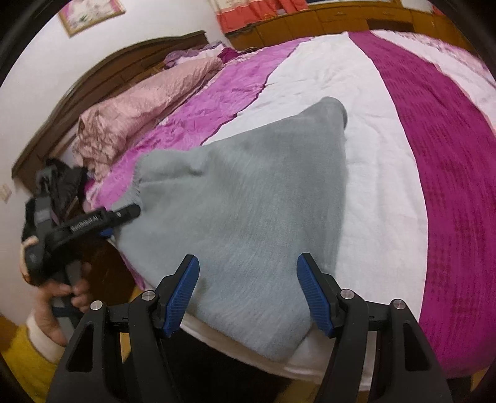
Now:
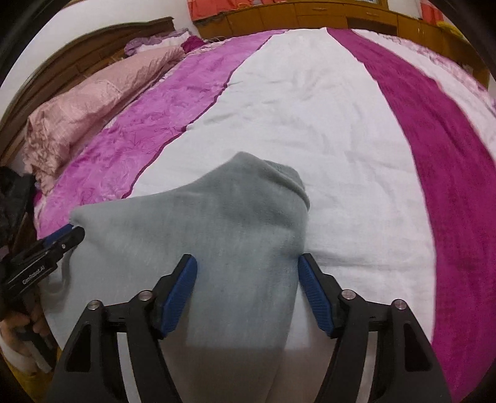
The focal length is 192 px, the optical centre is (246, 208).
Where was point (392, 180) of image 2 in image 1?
[380, 123]
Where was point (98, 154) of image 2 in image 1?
[158, 140]
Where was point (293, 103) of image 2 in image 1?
[314, 91]
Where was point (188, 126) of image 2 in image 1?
[238, 113]
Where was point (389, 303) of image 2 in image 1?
on the gripper
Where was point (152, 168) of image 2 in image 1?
[213, 138]
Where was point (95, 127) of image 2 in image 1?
[149, 124]
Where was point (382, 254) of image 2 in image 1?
[372, 157]
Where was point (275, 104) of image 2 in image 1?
[301, 93]
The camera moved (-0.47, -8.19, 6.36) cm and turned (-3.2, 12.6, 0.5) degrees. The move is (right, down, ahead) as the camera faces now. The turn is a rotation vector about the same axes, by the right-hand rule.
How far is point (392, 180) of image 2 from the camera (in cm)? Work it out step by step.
Match in image 1: (380, 123)
Lens distortion: too large to triangulate
Depth ≈ 11.5 cm
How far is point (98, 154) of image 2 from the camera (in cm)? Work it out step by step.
Match in image 1: (158, 140)
Lens distortion: too large to triangulate
Depth ≈ 31.5 cm
